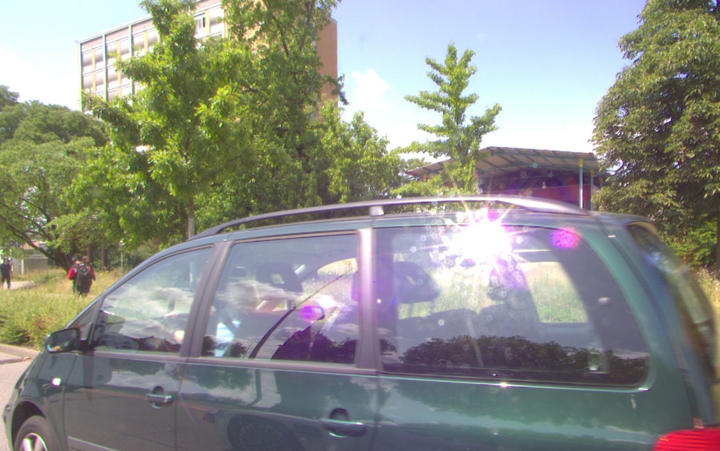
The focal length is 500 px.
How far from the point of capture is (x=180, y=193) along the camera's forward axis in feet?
25.3

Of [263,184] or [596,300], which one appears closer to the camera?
[596,300]

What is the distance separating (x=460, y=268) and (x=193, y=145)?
7758 mm

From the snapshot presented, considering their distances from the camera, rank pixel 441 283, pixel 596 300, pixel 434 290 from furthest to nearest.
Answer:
pixel 441 283 > pixel 434 290 > pixel 596 300

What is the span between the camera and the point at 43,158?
2914 centimetres

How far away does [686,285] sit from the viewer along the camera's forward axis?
4.74ft

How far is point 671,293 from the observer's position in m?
1.33

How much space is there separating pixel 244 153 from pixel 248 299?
6116 mm

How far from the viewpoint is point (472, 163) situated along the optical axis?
15.7 meters

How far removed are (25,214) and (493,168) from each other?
122 feet

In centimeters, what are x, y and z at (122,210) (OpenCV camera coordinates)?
(-809, -45, 1824)

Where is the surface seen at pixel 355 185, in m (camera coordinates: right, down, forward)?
(-0.18, -1.67, 22.66)

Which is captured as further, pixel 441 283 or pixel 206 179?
pixel 206 179

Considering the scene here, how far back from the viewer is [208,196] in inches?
364

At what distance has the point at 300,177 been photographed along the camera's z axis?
19.8 m

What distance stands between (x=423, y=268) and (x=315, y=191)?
17520mm

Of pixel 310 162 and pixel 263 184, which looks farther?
pixel 310 162

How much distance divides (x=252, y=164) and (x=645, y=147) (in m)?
10.8

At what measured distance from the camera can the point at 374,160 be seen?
57.9 feet

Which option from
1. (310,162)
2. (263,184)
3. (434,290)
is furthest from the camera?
(310,162)

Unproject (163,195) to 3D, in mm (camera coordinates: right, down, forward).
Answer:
(-2952, -411, 7998)

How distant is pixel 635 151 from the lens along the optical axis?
13.9m

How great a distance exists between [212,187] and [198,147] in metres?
1.26
